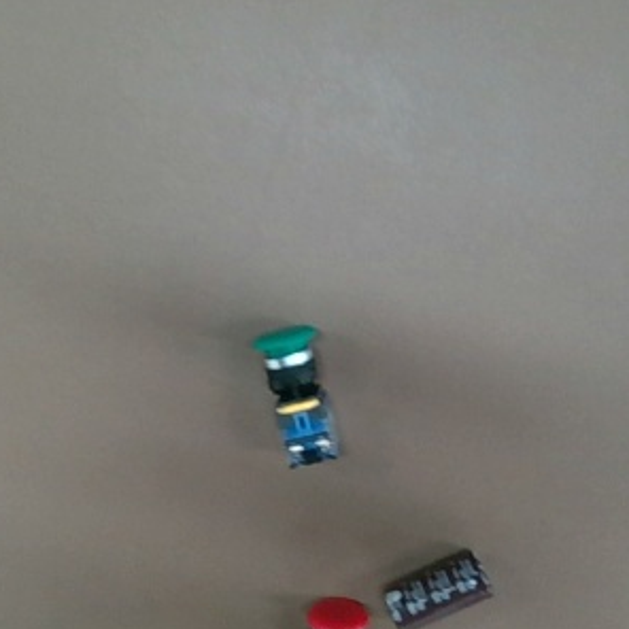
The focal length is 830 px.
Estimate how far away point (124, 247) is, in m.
0.497
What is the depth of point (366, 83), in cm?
46.8
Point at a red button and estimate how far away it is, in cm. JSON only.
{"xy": [336, 619], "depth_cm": 50.4}
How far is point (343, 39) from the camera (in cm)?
46.4
